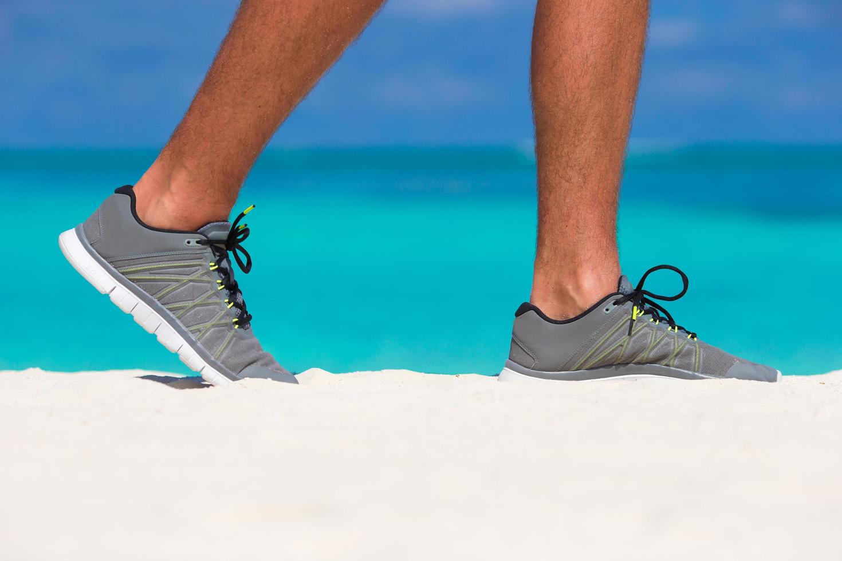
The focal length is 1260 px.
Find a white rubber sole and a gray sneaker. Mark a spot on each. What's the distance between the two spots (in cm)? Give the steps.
White rubber sole: pixel (532, 378), depth ≈ 131.1 cm
Gray sneaker: pixel (619, 343), depth ≈ 130.6 cm
Difference across the image ≈ 9.7 cm
Depth difference = 131.1 − 130.6 = 0.5 cm
Straight-line distance = √(difference across the image² + depth difference²) = √(9.7² + 0.5²) = 9.7 cm
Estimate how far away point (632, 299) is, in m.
1.315
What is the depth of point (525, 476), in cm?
93.6
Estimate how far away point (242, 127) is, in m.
1.240
